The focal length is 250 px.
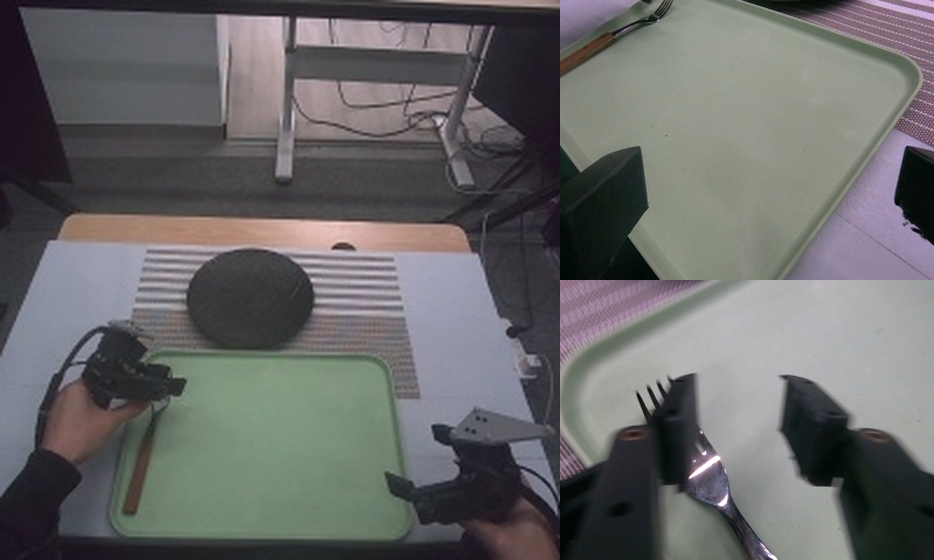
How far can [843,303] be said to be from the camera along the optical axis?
197 millimetres

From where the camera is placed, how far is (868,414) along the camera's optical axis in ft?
0.585

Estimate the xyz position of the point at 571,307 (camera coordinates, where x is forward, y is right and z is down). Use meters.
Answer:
(0.127, -0.094, -0.060)

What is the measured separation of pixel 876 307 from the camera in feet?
0.688

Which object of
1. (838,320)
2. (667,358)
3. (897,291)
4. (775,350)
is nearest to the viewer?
(667,358)

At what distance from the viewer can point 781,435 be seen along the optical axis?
15.0cm

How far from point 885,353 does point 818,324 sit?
0.193ft

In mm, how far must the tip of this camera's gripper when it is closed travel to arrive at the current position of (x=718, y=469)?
39

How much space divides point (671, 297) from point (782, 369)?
8.1 centimetres

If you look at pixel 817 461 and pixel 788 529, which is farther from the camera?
pixel 788 529

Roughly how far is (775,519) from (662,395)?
3.49 inches

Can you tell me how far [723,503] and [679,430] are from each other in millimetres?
63

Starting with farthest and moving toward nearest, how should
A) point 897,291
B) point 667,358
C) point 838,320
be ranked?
point 897,291 → point 838,320 → point 667,358

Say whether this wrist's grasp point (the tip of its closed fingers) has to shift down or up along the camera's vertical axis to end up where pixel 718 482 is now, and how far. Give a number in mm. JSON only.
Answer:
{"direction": "down", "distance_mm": 36}

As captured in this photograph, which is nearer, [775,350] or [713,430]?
[713,430]

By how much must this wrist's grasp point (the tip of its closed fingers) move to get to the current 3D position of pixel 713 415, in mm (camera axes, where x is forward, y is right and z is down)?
(30, -13, 2)

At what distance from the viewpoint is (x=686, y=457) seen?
0.084 meters

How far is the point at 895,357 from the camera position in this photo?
202mm

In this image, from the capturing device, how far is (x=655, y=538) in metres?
0.047

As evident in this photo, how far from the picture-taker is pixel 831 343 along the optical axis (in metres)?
0.182

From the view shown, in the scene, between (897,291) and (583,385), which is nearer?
(583,385)

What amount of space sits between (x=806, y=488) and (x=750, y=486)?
0.112 feet

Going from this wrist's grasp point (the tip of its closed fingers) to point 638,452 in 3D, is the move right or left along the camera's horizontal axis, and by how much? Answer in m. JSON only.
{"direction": "left", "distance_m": 0.025}

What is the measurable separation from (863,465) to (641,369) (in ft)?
0.367

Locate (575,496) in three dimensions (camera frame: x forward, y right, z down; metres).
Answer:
(0.064, -0.046, 0.021)

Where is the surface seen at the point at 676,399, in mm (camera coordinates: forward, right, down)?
(89, -25, -7)

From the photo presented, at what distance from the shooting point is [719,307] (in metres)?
0.156
